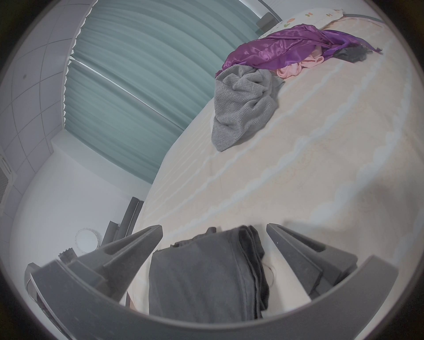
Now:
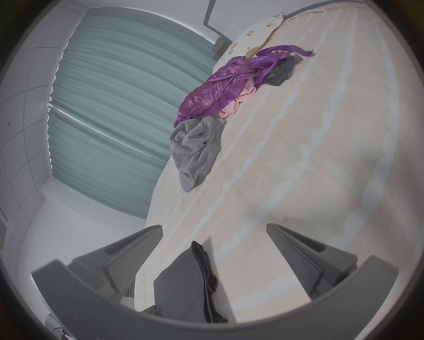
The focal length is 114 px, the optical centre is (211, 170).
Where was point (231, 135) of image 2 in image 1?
[297, 93]
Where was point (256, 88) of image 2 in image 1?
[325, 59]
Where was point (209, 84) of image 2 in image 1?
[269, 40]
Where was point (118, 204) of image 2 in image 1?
[127, 164]
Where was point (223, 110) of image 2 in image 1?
[282, 70]
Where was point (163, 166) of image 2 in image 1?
[181, 133]
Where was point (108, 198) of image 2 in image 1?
[119, 157]
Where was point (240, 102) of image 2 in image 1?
[303, 67]
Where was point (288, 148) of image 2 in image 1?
[379, 115]
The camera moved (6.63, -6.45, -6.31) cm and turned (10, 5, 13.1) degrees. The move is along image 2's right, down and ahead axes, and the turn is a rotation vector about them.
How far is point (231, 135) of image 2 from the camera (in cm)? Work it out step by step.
In image 1: (297, 93)
Lens distortion: too large to triangulate
Estimated depth ≈ 26.1 cm
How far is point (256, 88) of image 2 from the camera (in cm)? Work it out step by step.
In image 1: (325, 59)
Lens distortion: too large to triangulate
Estimated depth ≈ 24.4 cm
